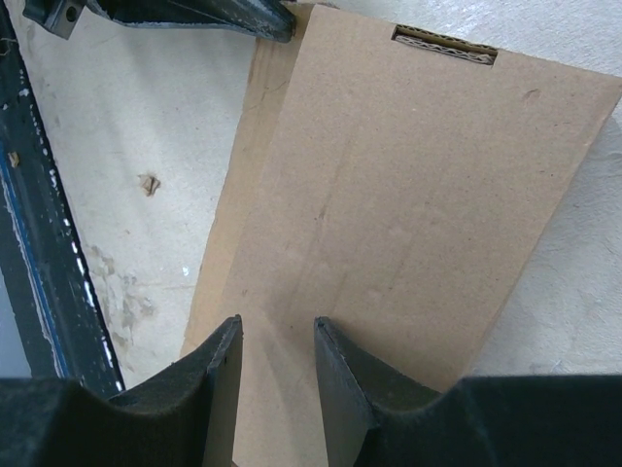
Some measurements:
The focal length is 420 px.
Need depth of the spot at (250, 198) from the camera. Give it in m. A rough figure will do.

0.22 m

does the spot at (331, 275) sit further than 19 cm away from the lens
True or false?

false

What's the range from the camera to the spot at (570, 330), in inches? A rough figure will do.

6 in

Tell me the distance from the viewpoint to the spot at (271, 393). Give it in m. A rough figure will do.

0.16 m

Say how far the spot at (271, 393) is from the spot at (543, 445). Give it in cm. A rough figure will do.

14 cm

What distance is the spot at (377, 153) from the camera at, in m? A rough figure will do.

0.13 m

